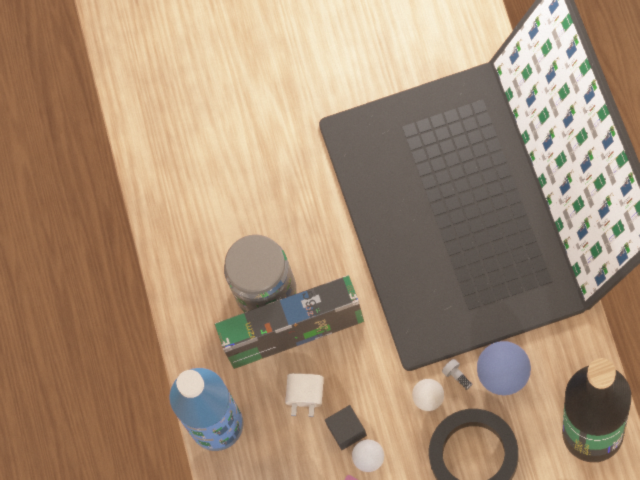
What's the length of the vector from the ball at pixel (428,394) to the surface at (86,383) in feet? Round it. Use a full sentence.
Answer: Between the ball at pixel (428,394) and the surface at (86,383), the distance is 3 feet.
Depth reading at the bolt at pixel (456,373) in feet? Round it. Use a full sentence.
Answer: The scene depth at the bolt at pixel (456,373) is 8 feet.
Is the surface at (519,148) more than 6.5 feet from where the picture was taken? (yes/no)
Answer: yes
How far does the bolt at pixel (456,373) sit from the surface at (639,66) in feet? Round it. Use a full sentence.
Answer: The 3D distance between the surface at (639,66) and the bolt at pixel (456,373) comes to 3 feet.
